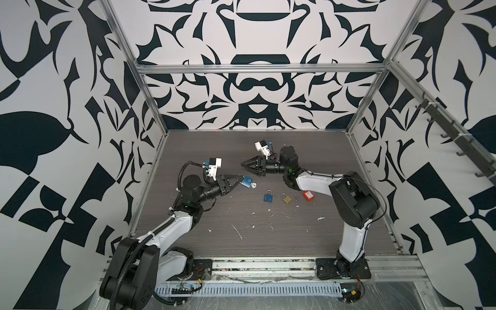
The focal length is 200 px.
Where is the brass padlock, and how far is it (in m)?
(287, 199), 0.947 m
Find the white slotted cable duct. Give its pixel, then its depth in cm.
(263, 289), 71.9 cm
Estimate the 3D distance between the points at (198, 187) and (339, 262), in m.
0.545
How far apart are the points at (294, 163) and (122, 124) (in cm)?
76.7
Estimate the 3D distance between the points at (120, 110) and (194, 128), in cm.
47.4
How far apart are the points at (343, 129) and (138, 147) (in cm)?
123.0
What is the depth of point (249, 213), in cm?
90.7
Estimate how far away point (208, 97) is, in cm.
109.4
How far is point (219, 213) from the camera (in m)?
0.911
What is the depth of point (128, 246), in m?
0.433
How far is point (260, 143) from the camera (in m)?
0.838
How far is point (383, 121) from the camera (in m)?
0.984
